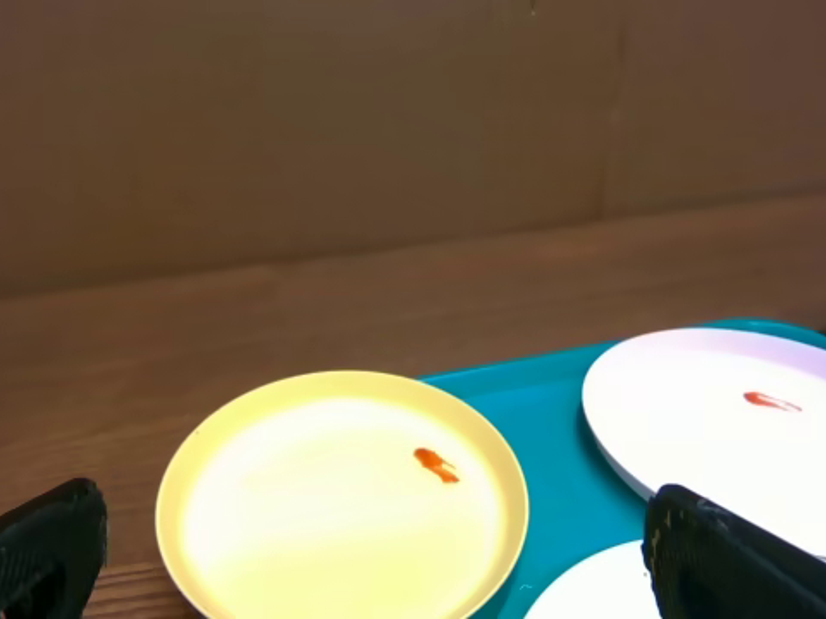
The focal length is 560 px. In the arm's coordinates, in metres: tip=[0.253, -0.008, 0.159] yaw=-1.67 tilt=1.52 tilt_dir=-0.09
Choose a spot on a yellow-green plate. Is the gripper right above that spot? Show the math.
Yellow-green plate: pixel (345, 496)
Where the gripper would land: below the picture
Gap right in the picture ~ -0.029 m
Gap up in the picture ~ 0.153 m
Picture right, in the arm's axes = (cos(yaw), sin(yaw)) = (cos(-1.67), sin(-1.67)) = (-0.099, -0.995)
Picture up, in the arm's axes = (-sin(yaw), cos(yaw)) = (0.995, -0.099)
Move = gap right * picture right + gap up * picture up = -0.029 * (-0.099, -0.995) + 0.153 * (0.995, -0.099) = (0.155, 0.014) m
Goal = tip + move = (0.253, -0.008) + (0.155, 0.014) = (0.408, 0.006) m
Distance to move = sqrt(0.155**2 + 0.014**2) = 0.156 m
Lined up (within 0.02 m)? 0.156 >= 0.02, so no
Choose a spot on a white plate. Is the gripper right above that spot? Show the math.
White plate: pixel (761, 437)
Where the gripper would land: below the picture
Gap right in the picture ~ 0.210 m
Gap up in the picture ~ 0.178 m
Picture right, in the arm's axes = (cos(yaw), sin(yaw)) = (cos(-1.67), sin(-1.67)) = (-0.099, -0.995)
Picture up, in the arm's axes = (-sin(yaw), cos(yaw)) = (0.995, -0.099)
Move = gap right * picture right + gap up * picture up = 0.210 * (-0.099, -0.995) + 0.178 * (0.995, -0.099) = (0.156, -0.227) m
Goal = tip + move = (0.253, -0.008) + (0.156, -0.227) = (0.409, -0.235) m
Distance to move = sqrt(0.156**2 + (-0.227)**2) = 0.275 m
Lined up (within 0.02 m)? 0.275 >= 0.02, so no
